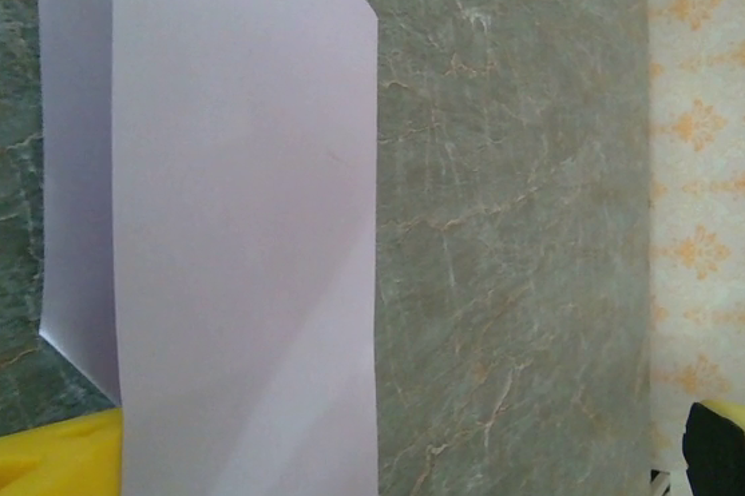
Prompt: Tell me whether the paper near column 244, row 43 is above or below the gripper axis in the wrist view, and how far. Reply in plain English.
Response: Roughly 5.9 cm up.

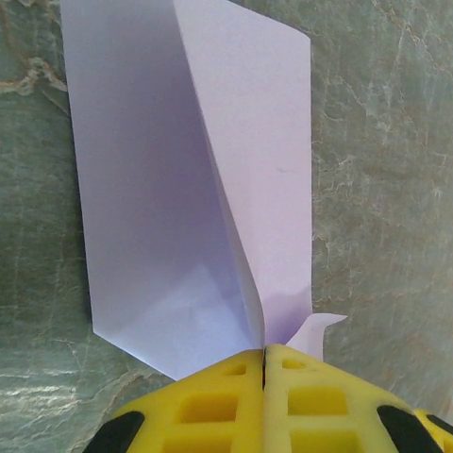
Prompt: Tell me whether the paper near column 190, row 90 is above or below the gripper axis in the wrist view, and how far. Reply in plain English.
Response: Roughly 6.0 cm up.

